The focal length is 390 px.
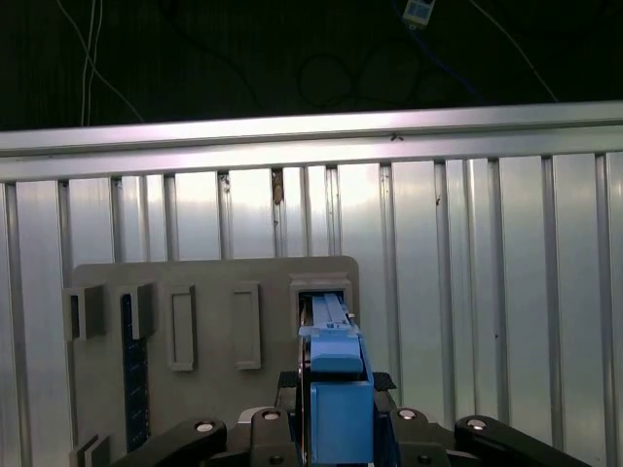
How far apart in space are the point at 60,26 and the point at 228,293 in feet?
4.18

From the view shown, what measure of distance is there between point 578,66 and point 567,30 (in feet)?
0.36

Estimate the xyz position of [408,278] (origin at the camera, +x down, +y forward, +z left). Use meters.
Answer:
(0.030, 0.286, -0.073)

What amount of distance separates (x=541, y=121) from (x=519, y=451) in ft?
0.85

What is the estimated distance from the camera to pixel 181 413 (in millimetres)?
277

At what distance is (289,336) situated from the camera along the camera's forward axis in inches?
10.83

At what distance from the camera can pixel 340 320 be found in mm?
171

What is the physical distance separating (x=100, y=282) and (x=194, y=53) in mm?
1034

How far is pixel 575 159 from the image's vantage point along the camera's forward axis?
28.4 centimetres

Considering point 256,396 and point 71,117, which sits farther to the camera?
point 71,117

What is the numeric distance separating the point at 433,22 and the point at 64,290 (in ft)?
3.93

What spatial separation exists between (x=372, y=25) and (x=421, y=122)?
0.99 meters

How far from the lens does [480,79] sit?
1.11 metres

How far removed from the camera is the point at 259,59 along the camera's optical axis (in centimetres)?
111.7

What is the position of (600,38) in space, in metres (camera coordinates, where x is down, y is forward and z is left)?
(-0.579, 1.110, -0.844)

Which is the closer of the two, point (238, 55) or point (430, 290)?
point (430, 290)

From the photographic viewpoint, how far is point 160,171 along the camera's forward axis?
285mm

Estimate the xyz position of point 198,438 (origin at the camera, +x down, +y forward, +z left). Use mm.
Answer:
(53, 102, 30)

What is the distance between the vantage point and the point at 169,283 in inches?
10.80

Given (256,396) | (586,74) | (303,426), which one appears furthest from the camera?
(586,74)

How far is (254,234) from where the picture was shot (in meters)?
0.28

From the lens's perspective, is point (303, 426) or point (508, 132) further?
point (508, 132)

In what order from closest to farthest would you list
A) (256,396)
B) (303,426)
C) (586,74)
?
(303,426), (256,396), (586,74)
